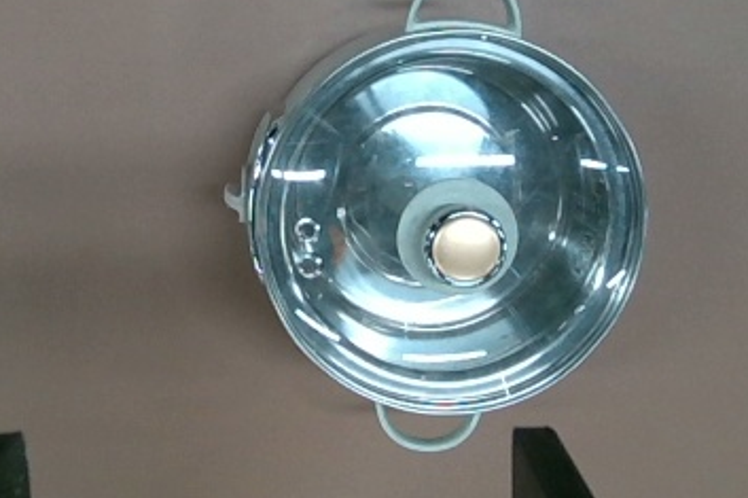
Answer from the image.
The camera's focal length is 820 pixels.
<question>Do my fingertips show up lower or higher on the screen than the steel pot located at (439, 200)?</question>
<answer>lower</answer>
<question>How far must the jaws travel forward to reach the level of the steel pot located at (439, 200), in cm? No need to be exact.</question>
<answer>31</answer>
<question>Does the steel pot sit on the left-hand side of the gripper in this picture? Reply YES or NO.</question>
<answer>NO</answer>
